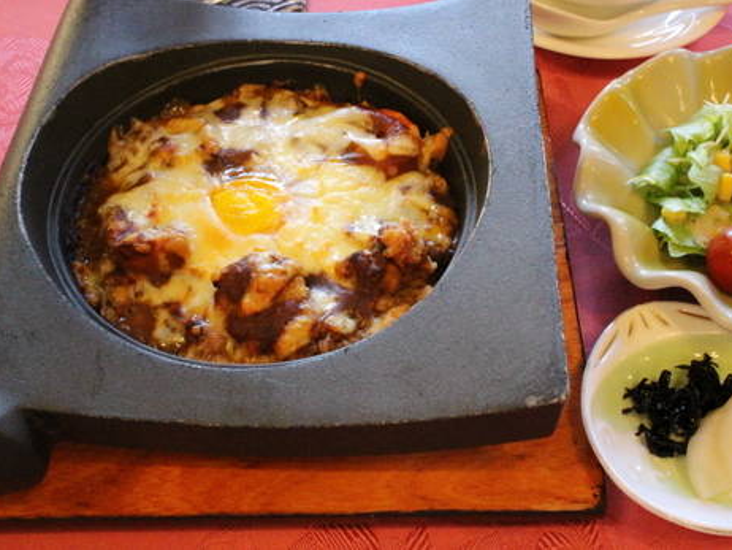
the browned cheese crust near <263, 224> - width	136 mm
the black seaweed pickle near <685, 404> distance from lens	424 mm
